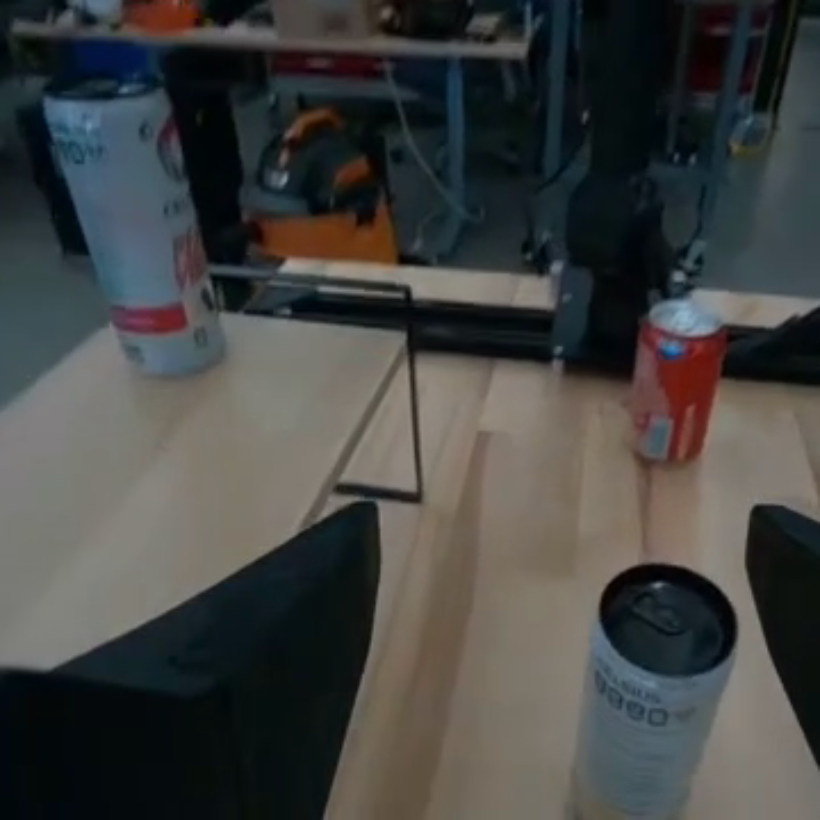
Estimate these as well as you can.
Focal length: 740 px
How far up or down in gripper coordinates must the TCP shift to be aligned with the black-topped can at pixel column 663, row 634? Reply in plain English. It's 12.0 cm down.
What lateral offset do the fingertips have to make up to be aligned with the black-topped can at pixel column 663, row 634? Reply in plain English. Best guess: 4.7 cm to the right.
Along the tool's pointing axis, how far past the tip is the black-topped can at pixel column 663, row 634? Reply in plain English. 14.2 cm in the pointing direction.
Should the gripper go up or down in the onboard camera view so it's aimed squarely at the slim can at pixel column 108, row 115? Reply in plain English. Up, toward the slim can at pixel column 108, row 115.
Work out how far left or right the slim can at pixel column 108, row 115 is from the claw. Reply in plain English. Around 19.9 cm to the left.
